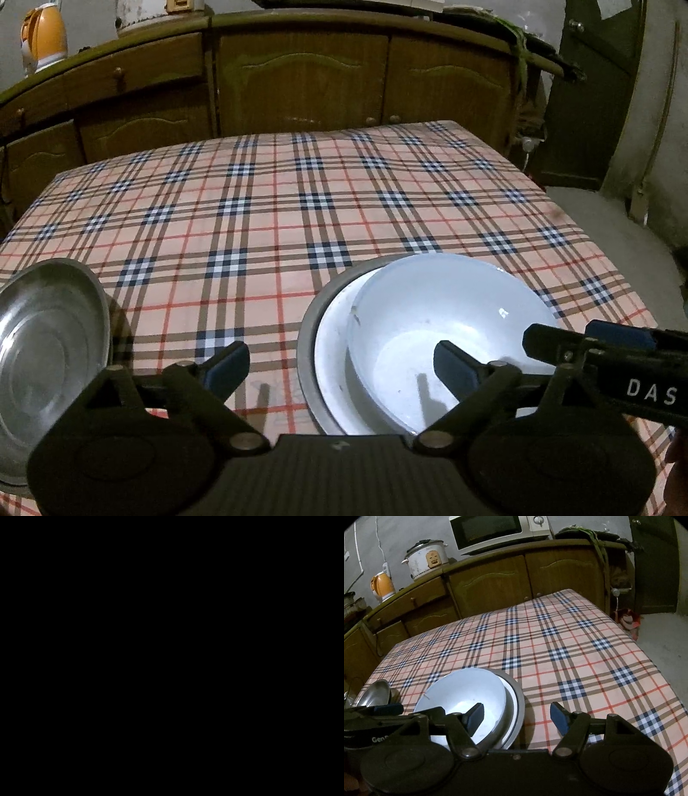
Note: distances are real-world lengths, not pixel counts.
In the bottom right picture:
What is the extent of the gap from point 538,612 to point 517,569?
279mm

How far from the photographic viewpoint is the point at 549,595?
25.16 inches

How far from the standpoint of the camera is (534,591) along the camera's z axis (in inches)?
26.89

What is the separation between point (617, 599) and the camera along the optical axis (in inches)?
24.60

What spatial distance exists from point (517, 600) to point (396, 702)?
2.113ft

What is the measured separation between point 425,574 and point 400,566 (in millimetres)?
608

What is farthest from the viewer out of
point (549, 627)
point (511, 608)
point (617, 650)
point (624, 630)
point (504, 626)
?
point (624, 630)

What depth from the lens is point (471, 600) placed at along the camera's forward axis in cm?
71.1

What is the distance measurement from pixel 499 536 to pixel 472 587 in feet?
0.968

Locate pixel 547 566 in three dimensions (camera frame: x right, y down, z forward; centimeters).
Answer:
(13.7, -44.4, 60.3)

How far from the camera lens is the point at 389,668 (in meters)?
0.473

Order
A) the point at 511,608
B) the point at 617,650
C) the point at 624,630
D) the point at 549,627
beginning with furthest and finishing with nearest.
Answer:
the point at 624,630, the point at 511,608, the point at 549,627, the point at 617,650

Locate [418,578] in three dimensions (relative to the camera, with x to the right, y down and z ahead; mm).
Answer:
(-596, -540, 737)

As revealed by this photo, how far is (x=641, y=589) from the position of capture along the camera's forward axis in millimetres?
1042

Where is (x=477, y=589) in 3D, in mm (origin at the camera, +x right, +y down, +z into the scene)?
(-186, -364, 678)

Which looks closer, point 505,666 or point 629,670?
point 629,670

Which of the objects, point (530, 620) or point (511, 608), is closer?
point (530, 620)

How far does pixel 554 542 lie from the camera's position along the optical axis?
1.707 ft

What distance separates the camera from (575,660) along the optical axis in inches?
11.81

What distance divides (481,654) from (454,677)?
0.633ft

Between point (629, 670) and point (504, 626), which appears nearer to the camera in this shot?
point (629, 670)

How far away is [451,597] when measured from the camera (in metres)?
0.706

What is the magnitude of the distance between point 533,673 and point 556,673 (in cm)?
4.3
